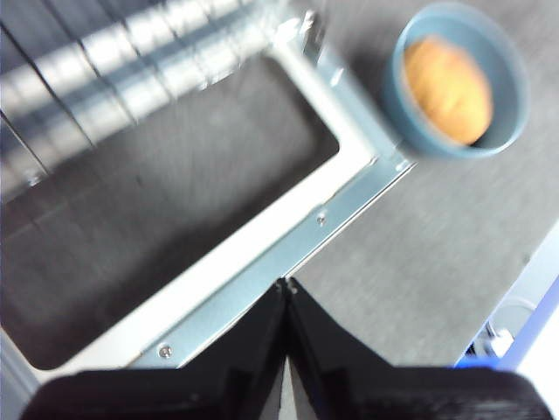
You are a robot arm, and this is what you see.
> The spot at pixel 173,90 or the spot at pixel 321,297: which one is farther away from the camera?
the spot at pixel 321,297
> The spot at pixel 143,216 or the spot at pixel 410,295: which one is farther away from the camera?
the spot at pixel 410,295
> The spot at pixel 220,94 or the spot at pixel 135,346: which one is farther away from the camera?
the spot at pixel 220,94
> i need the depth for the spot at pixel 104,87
243 mm
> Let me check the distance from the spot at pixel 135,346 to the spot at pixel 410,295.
207 mm
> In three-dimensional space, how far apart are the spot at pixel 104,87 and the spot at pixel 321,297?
202 mm
